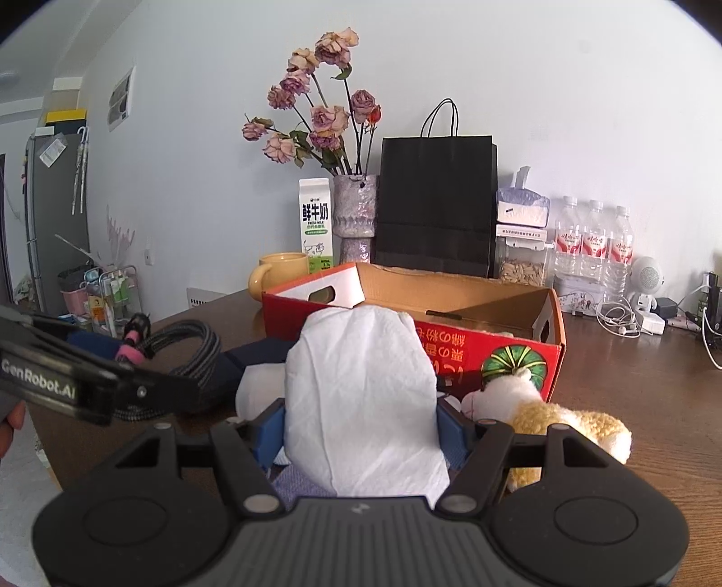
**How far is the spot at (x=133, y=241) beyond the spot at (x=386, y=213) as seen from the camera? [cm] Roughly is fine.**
~81 centimetres

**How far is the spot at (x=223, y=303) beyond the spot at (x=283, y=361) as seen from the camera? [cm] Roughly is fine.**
~28 centimetres

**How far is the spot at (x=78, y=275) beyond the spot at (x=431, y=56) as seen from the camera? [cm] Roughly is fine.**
~103 centimetres

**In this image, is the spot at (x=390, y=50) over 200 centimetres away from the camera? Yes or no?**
no

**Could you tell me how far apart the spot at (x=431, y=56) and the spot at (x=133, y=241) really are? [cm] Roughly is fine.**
~172 centimetres

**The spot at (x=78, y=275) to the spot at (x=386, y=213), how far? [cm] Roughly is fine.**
~218 centimetres

